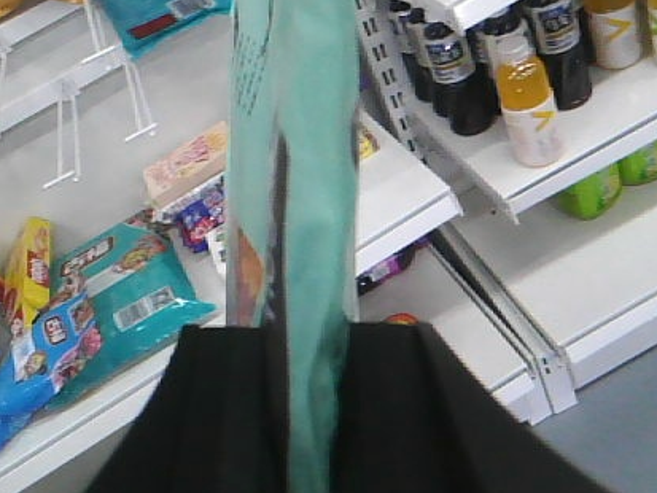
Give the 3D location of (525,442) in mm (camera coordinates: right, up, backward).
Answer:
(21, -21, -88)

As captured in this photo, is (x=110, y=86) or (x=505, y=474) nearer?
(x=505, y=474)

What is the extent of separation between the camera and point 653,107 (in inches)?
42.49

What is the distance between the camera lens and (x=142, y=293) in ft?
3.296

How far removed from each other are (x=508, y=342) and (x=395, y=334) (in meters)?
1.119

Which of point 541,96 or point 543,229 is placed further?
point 543,229

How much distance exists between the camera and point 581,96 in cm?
111.7

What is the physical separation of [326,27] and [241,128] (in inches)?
2.15

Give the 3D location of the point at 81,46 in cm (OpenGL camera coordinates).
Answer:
(-34.5, 27.9, -106.5)

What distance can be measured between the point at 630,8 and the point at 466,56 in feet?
0.788

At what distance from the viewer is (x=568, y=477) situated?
0.082 m

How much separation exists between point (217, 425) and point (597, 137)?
1.073 metres

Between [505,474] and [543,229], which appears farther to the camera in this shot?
[543,229]

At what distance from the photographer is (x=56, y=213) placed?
3.936 feet

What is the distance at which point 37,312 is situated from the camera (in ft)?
3.390

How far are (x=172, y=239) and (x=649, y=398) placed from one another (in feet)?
2.391

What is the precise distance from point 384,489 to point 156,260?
98.9 cm

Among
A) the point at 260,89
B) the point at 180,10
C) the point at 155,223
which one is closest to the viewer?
the point at 260,89

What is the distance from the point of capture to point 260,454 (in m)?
0.090

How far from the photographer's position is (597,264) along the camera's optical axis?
4.111ft

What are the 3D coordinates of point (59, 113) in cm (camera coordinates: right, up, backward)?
(-38.7, 19.1, -110.4)

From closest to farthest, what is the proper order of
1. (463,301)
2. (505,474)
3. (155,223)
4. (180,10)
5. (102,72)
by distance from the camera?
(505,474) < (180,10) < (102,72) < (155,223) < (463,301)

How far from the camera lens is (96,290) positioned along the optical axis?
3.449ft
